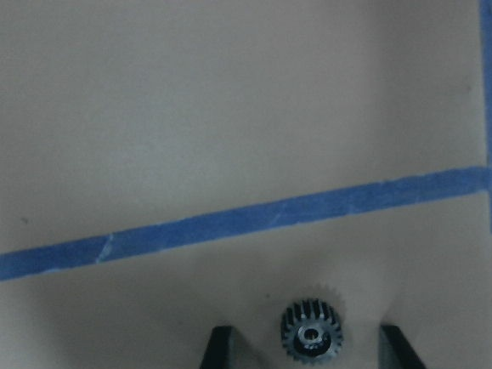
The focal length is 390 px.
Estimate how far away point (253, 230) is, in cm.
13.9
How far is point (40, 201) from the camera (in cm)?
13.6
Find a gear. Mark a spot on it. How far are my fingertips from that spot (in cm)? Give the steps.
Where the fingertips would meet: pixel (304, 347), depth ≈ 16.0 cm
Gear: pixel (312, 337), depth ≈ 14.6 cm
Ahead = object depth - fingertip depth = 14.6 - 16.0 = -1.4 cm
Right of the fingertips ≈ 0.2 cm
Down from the fingertips ≈ -0.8 cm
Straight-line distance = √(ahead² + right² + down²) = √((-1.4)² + 0.2² + (-0.8)²) = 1.6 cm
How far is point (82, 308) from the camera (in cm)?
14.7
